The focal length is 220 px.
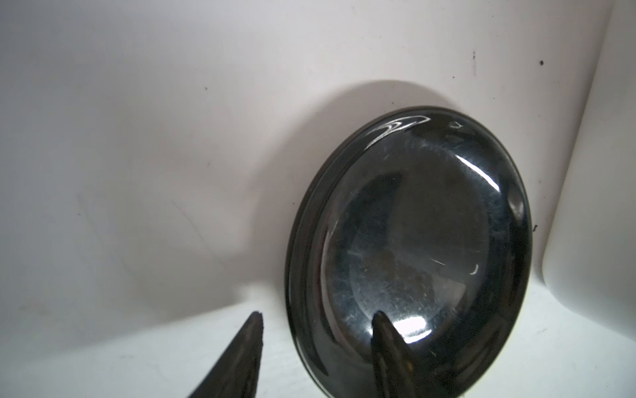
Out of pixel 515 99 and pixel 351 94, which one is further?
pixel 515 99

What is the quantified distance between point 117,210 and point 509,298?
21.1cm

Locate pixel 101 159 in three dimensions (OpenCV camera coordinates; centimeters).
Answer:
(-8.2, -1.2, 8.5)

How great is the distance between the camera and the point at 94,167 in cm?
8.5

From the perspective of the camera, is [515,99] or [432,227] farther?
[515,99]

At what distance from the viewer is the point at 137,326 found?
0.09 m

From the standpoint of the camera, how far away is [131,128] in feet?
0.29

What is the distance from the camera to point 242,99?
0.10m

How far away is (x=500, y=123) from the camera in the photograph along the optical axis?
0.469ft

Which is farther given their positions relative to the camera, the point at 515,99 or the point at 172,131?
the point at 515,99

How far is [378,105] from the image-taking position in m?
0.12

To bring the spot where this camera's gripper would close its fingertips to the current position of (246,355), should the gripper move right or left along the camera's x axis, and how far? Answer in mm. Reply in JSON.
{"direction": "left", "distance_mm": 22}

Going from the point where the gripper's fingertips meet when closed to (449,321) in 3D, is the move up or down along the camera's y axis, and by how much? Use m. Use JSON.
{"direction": "down", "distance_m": 0.020}

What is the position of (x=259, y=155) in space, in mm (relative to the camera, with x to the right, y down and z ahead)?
(-26, -16, 102)

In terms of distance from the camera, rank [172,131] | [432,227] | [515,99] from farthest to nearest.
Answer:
[515,99] > [432,227] > [172,131]

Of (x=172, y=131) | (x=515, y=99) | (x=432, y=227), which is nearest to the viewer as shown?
(x=172, y=131)

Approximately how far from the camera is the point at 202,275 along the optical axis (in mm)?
100

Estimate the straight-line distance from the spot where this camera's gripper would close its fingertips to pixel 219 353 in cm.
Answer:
5.0

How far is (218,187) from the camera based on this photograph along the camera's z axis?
0.10 metres

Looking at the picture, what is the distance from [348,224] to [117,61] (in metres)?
0.11

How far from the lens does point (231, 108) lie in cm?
9.7

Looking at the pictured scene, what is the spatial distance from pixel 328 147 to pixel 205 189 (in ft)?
0.20

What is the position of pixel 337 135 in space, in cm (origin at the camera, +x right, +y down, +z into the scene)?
(1.1, -2.7, 11.1)

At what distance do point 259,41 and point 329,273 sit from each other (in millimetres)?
103

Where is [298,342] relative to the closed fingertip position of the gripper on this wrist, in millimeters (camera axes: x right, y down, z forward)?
(-8, 13, 10)

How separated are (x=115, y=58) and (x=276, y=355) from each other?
13.9 centimetres

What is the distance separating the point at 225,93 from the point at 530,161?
196 millimetres
